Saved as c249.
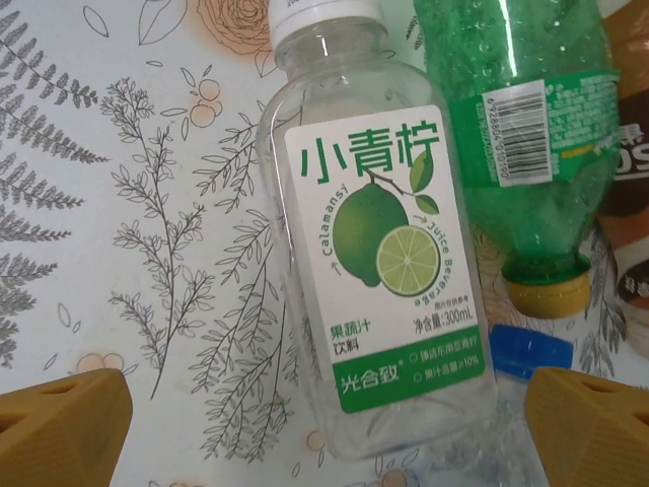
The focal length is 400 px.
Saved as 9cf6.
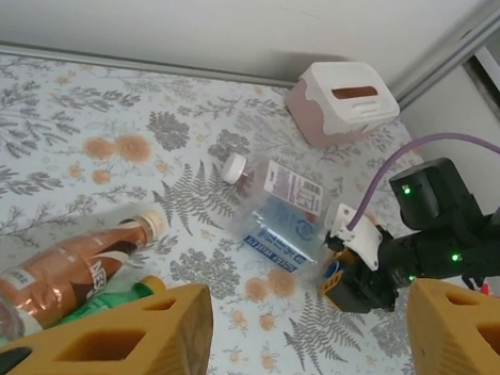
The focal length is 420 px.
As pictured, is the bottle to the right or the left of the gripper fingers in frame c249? right
